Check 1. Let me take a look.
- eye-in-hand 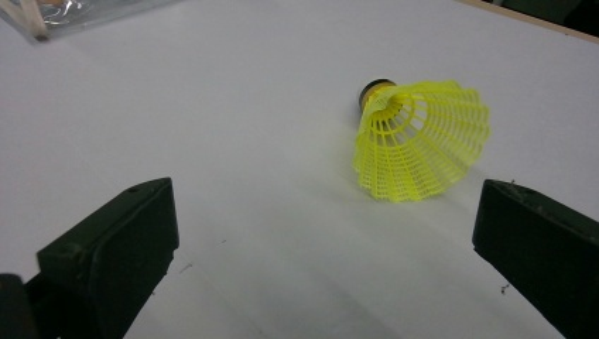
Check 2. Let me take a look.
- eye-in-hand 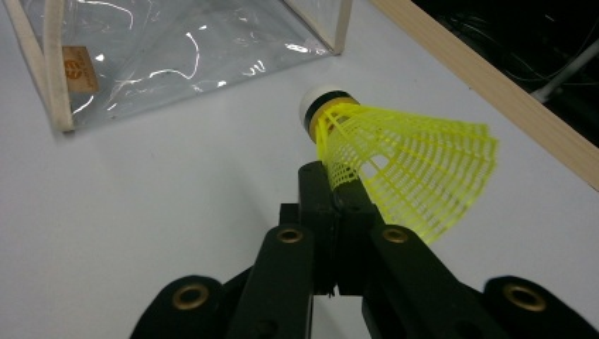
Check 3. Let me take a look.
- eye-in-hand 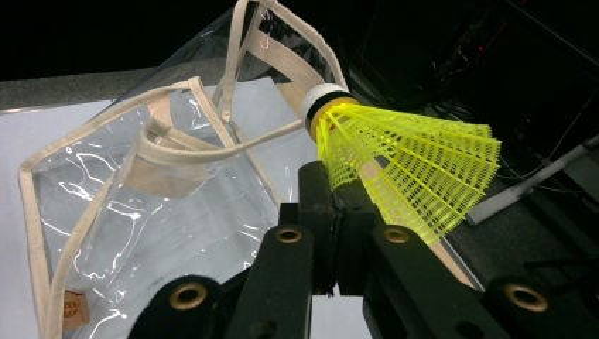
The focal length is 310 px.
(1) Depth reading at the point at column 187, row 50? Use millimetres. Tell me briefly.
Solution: That's 302 mm.
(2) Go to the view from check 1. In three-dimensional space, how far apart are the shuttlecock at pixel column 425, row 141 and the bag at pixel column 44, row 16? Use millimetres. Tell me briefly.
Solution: About 304 mm, straight-line.
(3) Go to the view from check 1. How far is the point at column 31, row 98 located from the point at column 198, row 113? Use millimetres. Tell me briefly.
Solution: roughly 110 mm
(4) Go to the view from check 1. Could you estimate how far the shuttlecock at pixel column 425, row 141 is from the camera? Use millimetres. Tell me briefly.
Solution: The camera is 172 mm from the shuttlecock at pixel column 425, row 141.
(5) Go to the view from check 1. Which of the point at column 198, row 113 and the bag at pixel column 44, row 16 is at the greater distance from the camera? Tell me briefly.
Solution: The bag at pixel column 44, row 16 is further away.
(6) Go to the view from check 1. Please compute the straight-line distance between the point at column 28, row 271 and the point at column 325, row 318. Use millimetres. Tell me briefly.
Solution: 116 mm
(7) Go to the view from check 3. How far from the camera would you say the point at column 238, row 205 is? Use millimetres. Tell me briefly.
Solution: It's roughly 370 mm from the lens.
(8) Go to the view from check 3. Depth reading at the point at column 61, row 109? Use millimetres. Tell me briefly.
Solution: Its depth is about 388 mm.
